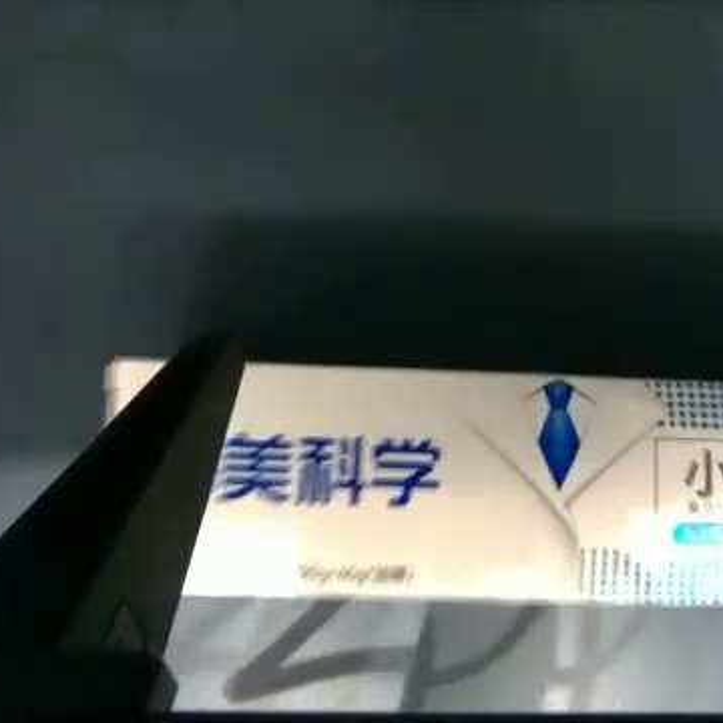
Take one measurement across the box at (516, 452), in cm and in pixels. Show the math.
True size: about 5.4 cm
Edge pixels: (513, 600), (518, 373)
Apparent size = sqrt((518 - 513)^2 + (600 - 373)^2) = 227 px
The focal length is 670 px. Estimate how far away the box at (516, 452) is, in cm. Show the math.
Distance from the camera = focal length * true size / apparent size = 670 * 5.4 / 227 = 15.9 cm
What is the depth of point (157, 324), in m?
0.21
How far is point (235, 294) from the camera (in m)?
0.21
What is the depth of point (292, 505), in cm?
15.8
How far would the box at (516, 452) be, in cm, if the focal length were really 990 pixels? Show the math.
Distance from the camera = focal length * true size / apparent size = 990 * 5.4 / 227 = 23.6 cm
